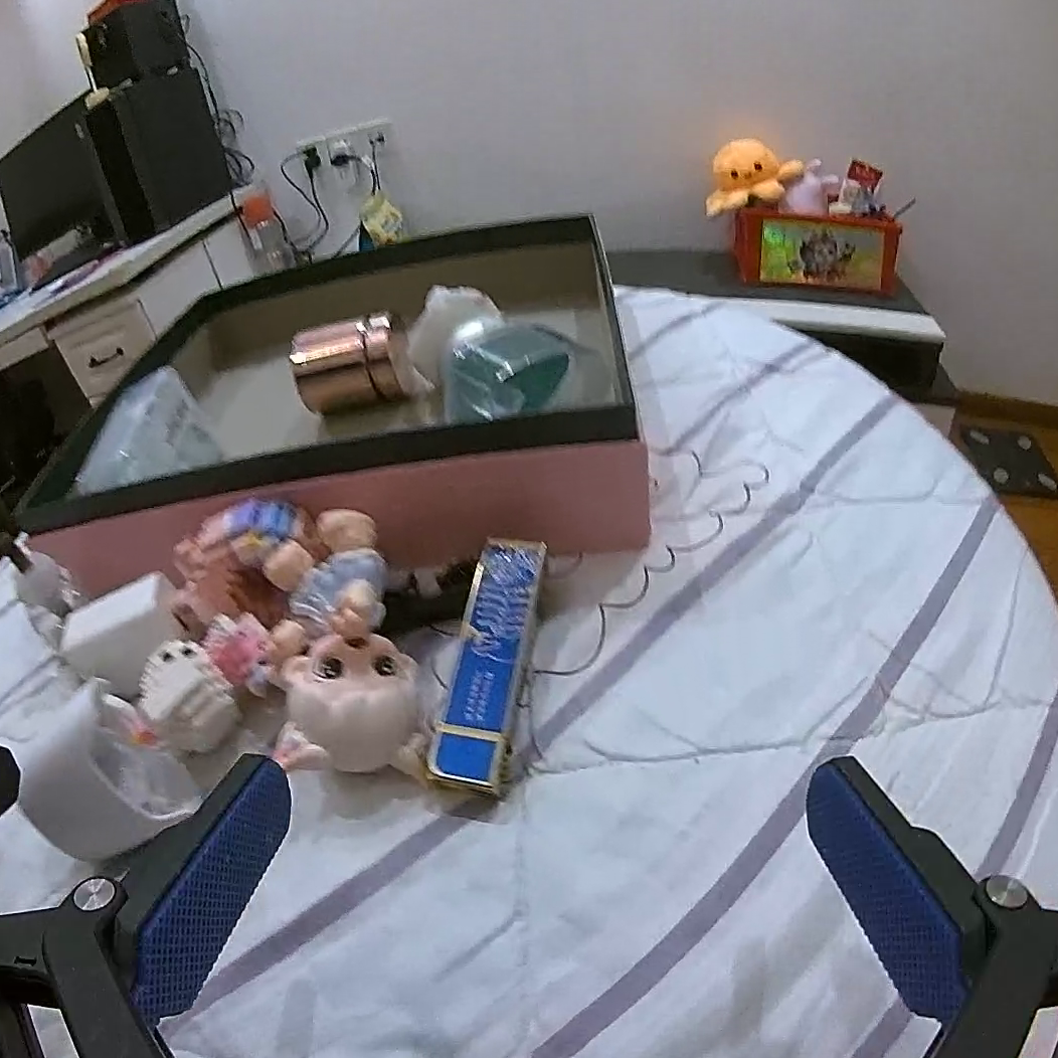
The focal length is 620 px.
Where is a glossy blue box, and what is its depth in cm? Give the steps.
Location: (497, 630)
Edge pixels: (459, 657), (524, 670)
Size in pixels = √((524 − 459)² + (670 − 657)²) = 66 px
Physical size ≈ 1.9 cm
Distance = focal length × physical size / size in pixels = 620 × 1.9 / 66 = 17.8 cm
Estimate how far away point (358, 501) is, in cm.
20.3
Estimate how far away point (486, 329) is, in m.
0.252
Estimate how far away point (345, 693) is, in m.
0.160
